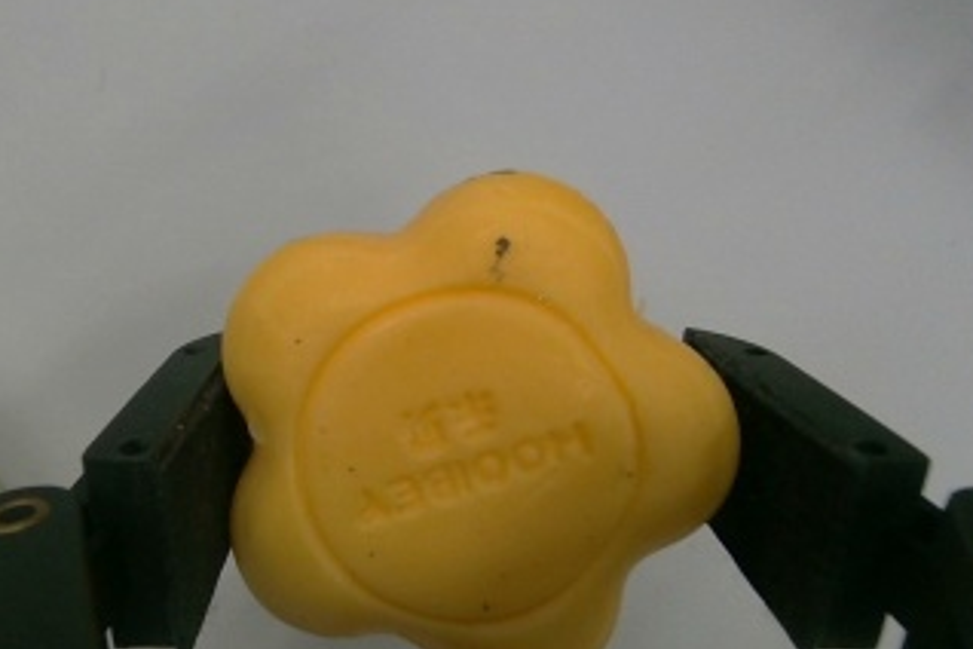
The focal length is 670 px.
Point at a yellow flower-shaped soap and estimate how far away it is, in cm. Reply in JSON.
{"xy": [497, 427], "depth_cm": 6.8}
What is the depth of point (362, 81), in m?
0.20
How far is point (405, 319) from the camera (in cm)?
6.6
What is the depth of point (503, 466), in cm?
6.8
